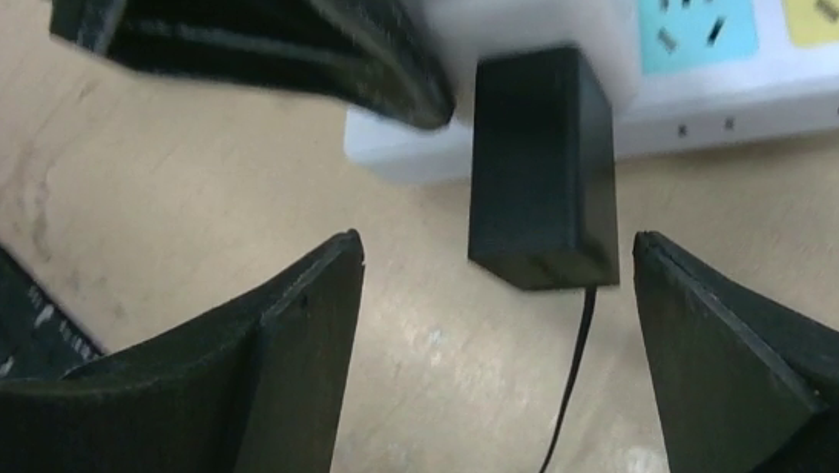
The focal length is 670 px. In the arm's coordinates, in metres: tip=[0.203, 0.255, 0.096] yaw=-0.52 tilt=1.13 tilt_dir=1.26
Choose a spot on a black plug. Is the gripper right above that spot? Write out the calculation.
Black plug: pixel (540, 235)
Going straight down, the gripper lands at: (497, 259)
Error right in the picture ≈ 0.016 m
Error up in the picture ≈ 0.002 m
Picture right, in the arm's axes = (cos(yaw), sin(yaw)) = (cos(-0.52), sin(-0.52)) = (0.868, -0.497)
Picture up, in the arm's axes = (-sin(yaw), cos(yaw)) = (0.497, 0.868)
Move = error right × picture right + error up × picture up = 0.016 × (0.868, -0.497) + 0.002 × (0.497, 0.868) = (0.015, -0.006) m
New position = tip + move = (0.203, 0.255) + (0.015, -0.006) = (0.218, 0.249) m
Length of the move = √(0.015² + (-0.006)²) = 0.016 m
Lined up (within 0.02 m)? 0.016 < 0.02, so yes
